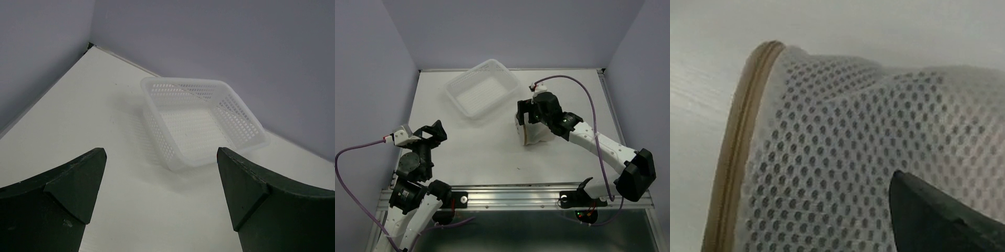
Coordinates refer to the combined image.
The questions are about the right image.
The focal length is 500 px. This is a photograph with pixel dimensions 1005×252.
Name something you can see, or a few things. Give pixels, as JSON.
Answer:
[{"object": "bag", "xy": [821, 202]}]

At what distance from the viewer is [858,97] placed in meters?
0.210

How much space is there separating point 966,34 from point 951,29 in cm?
1.0

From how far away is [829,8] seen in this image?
360 millimetres

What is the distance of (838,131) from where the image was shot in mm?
203

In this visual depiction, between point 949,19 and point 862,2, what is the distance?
0.061 metres

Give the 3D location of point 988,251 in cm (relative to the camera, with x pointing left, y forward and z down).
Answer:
(-2.6, 9.2, 2.2)

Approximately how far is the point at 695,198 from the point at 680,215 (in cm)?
1.7

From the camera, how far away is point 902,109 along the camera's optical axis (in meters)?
0.210

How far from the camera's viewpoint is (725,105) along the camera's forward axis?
352 mm

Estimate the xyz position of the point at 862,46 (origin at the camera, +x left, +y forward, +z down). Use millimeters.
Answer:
(-16, 355, -56)

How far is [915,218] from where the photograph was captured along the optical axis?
13.1 centimetres

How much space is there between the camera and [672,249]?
33.8 centimetres

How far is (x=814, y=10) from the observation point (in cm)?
36.0

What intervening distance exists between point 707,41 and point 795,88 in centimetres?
17.8
